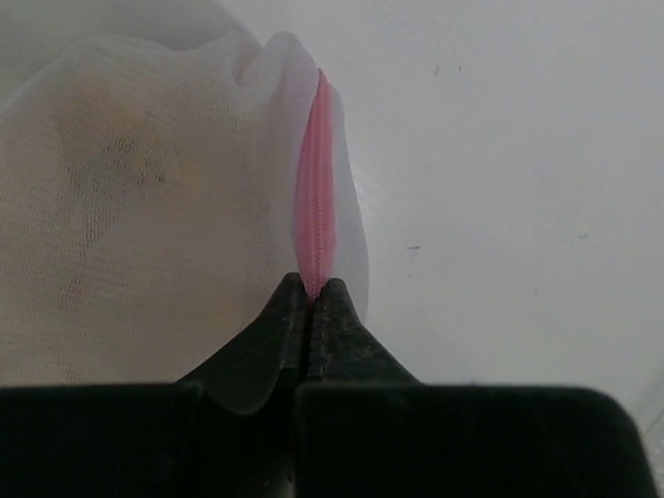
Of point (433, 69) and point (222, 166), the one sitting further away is point (433, 69).
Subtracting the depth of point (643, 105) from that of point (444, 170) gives -5.0 cm.
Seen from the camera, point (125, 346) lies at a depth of 23.6 cm.
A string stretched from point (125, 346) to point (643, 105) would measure 34.8 cm.
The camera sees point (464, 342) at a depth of 37.0 cm.
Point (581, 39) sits 30.7 cm from the camera.
